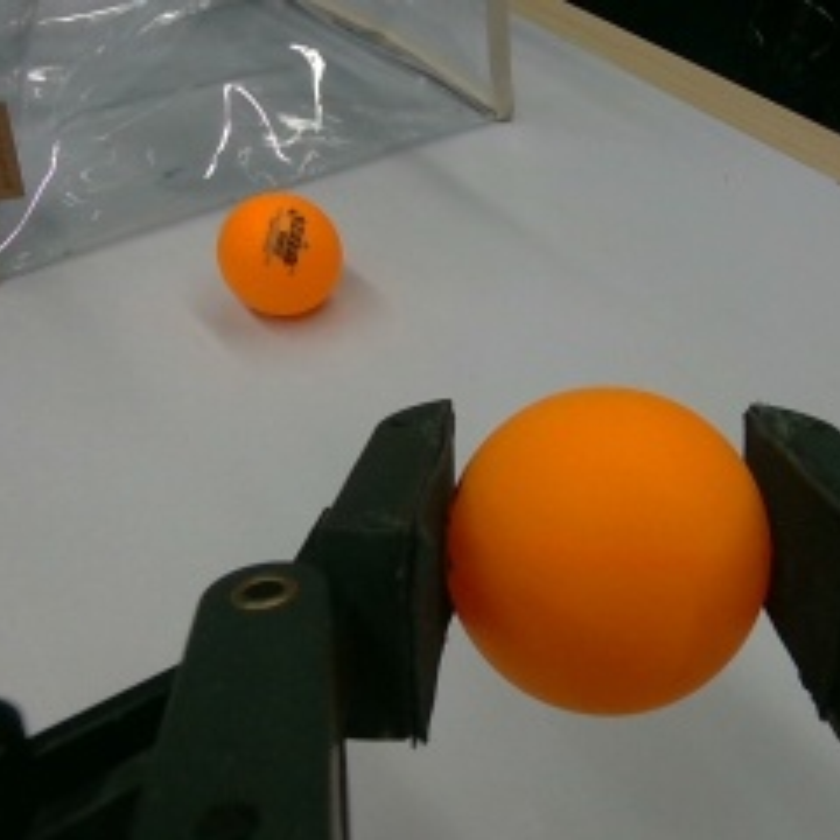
1. More than 3.5 inches wide: is that true of the held ball at <603, 547>? Reply YES or NO.
NO
2. Estimate the distance from the camera to the held ball at <603, 547>.
3.0 inches
